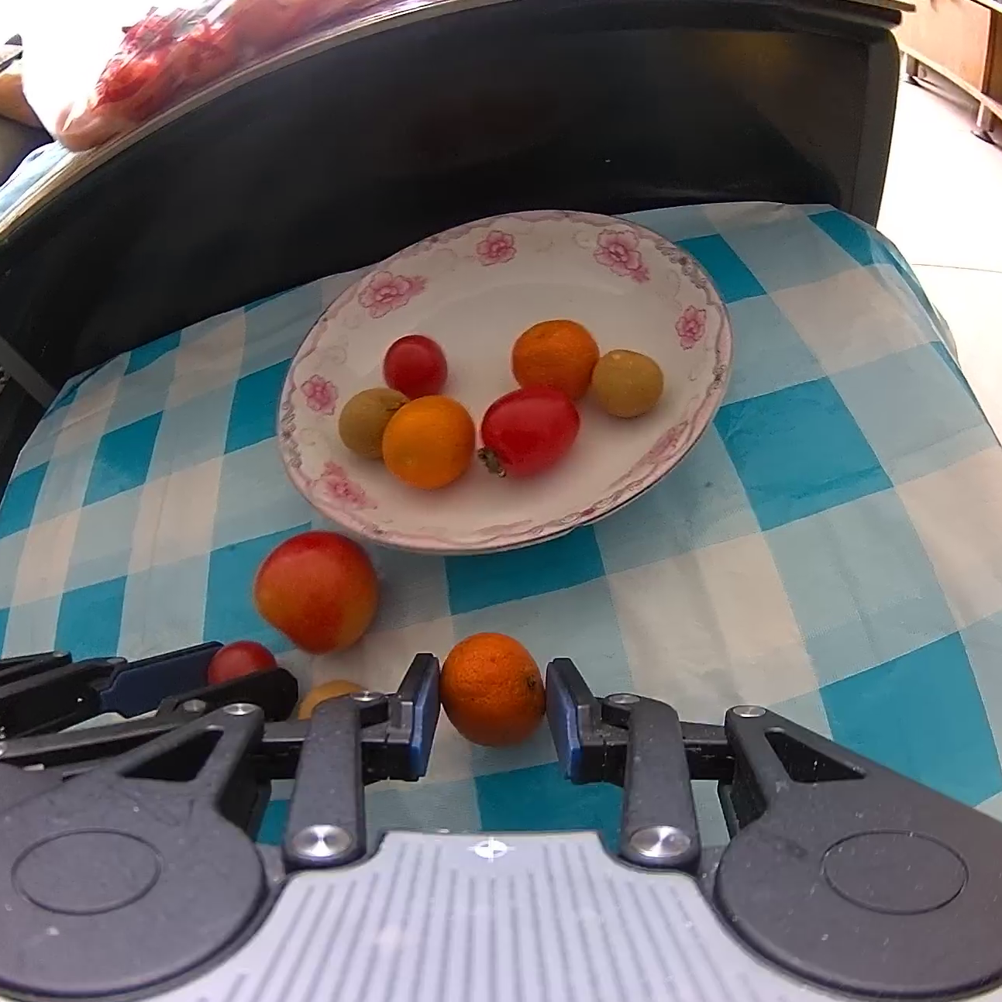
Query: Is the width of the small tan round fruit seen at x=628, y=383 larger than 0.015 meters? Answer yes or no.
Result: yes
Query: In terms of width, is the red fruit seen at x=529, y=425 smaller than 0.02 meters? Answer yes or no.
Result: no
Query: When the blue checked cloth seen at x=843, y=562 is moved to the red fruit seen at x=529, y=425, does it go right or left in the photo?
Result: left
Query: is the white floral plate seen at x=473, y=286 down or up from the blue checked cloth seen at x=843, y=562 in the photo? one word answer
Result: up
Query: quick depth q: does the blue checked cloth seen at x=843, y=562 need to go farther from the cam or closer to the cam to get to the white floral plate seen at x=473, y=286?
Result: farther
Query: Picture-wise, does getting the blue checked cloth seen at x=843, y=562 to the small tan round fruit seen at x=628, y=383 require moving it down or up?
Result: up
